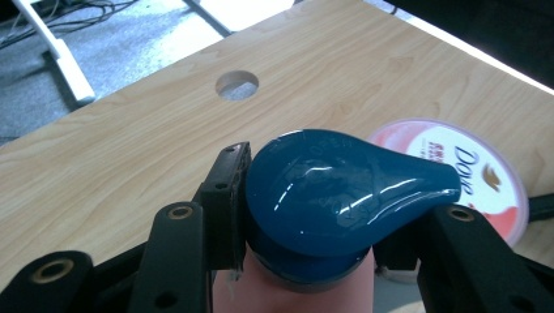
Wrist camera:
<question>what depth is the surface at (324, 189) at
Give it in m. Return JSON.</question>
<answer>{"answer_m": 0.074}</answer>
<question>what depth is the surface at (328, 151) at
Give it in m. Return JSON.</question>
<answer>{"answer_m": 0.080}</answer>
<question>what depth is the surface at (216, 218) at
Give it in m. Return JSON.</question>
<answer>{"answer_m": 0.076}</answer>
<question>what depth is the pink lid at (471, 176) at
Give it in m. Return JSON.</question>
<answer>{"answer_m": 0.169}</answer>
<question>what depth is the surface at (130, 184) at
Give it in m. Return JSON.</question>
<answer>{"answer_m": 0.253}</answer>
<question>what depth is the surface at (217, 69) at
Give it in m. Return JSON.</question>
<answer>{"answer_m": 0.339}</answer>
